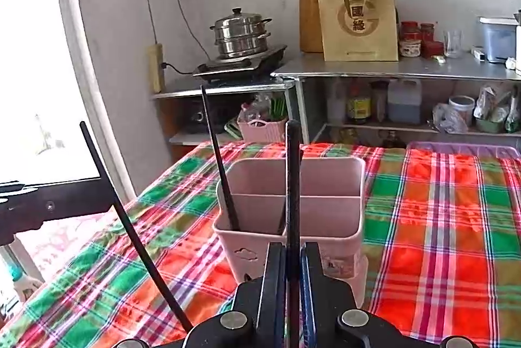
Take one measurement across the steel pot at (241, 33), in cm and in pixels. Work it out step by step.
Actual span ≈ 23.3 cm
Opposite edges: (215, 39), (265, 25)
Apparent span = √((265 - 215)² + (39 - 25)²) = 52 px
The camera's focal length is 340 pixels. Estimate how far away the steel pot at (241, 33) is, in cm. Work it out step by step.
Distance = focal length · actual span / apparent span = 340 · 23.3 / 52 = 152.3 cm
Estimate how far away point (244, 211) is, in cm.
35.8
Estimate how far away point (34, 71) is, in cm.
268.0
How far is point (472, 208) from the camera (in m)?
0.449
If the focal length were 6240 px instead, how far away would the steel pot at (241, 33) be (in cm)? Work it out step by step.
Distance = focal length · actual span / apparent span = 6240 · 23.3 / 52 = 2796.0 cm
